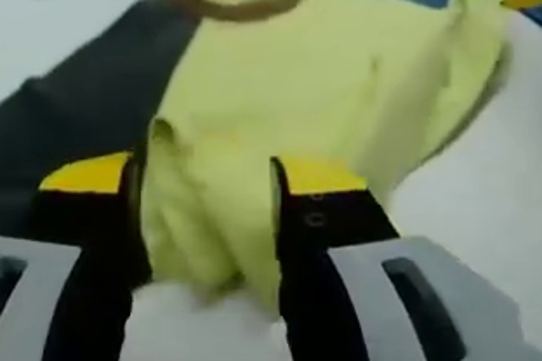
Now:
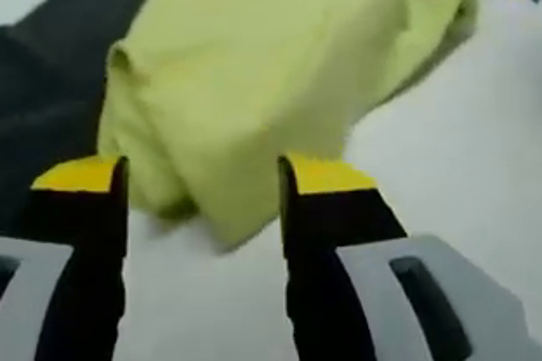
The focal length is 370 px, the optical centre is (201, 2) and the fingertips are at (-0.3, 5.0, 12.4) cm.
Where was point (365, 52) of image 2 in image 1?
[409, 116]
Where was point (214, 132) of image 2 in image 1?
[259, 200]
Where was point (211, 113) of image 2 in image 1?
[255, 180]
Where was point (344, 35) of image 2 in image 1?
[395, 100]
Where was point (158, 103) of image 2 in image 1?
[203, 173]
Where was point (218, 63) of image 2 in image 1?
[261, 128]
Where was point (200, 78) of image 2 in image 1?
[244, 147]
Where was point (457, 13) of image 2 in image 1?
[495, 65]
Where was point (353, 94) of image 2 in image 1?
[398, 159]
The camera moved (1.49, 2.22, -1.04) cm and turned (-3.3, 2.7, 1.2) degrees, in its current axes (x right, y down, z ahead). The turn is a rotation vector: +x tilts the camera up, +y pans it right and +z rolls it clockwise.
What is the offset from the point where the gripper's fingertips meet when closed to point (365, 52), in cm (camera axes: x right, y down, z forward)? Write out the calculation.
Match in image 1: (409, 116)
Lens distortion: too large to triangulate
Depth by eye ≈ 19.0 cm
Right of the camera ≈ 9.1 cm
Down from the camera ≈ 2.8 cm
From the fingertips = (right, down, depth) - fingertips = (9.1, 2.8, 19.0) - (-0.3, 5.0, 12.4) = (9.4, -2.2, 6.6) cm
Would the fingertips close on that exact spot? no
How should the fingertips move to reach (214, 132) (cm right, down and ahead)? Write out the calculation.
Match in image 1: (259, 200)
Lens distortion: too large to triangulate
Depth by eye ≈ 14.5 cm
Right of the camera ≈ 0.5 cm
Down from the camera ≈ 5.3 cm
From the fingertips = (right, down, depth) - fingertips = (0.5, 5.3, 14.5) - (-0.3, 5.0, 12.4) = (0.8, 0.3, 2.1) cm
Would the fingertips close on that exact spot? no
